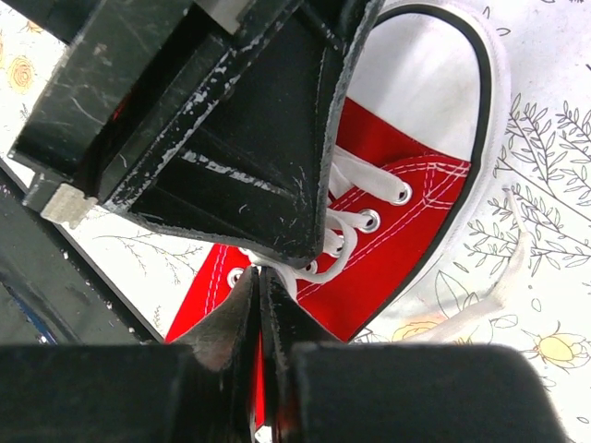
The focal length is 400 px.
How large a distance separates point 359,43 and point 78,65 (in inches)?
2.32

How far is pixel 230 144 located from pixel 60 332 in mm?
249

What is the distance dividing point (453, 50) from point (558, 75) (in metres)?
0.063

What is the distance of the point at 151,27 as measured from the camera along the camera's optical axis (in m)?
0.060

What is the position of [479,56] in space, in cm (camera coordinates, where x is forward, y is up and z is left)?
(14.3, 5.7, -6.3)

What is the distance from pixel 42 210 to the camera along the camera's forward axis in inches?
2.70

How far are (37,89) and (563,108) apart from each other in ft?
1.007

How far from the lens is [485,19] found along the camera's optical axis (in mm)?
179

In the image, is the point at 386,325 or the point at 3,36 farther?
the point at 3,36

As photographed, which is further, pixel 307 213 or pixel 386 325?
pixel 386 325

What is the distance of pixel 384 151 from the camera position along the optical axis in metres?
0.159

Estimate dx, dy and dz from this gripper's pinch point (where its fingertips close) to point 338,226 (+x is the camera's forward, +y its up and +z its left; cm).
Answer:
(1.7, 1.8, -3.1)

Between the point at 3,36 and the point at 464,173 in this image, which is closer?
the point at 464,173

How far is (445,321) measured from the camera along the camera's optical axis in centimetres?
19.7

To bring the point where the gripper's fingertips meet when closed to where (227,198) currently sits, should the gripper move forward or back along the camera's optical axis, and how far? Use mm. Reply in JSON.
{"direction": "back", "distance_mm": 32}

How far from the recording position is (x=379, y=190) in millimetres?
157

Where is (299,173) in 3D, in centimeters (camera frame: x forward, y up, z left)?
(12.0, 1.4, -0.1)

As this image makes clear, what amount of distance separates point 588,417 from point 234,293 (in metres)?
0.173

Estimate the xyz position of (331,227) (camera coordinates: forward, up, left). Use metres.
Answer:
(0.167, -0.003, -0.015)

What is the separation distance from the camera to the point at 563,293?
0.182 m

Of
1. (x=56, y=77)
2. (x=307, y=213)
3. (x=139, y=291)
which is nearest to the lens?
(x=56, y=77)

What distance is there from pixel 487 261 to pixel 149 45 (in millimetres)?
175

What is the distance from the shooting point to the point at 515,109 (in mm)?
181

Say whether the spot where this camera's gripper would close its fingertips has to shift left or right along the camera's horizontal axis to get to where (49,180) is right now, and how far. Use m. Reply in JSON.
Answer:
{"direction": "left", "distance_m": 0.029}

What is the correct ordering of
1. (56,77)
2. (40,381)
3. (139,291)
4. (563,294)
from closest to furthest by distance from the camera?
(40,381) → (56,77) → (563,294) → (139,291)

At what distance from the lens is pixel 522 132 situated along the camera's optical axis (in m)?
0.181

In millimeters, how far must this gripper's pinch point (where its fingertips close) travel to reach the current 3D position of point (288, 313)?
53
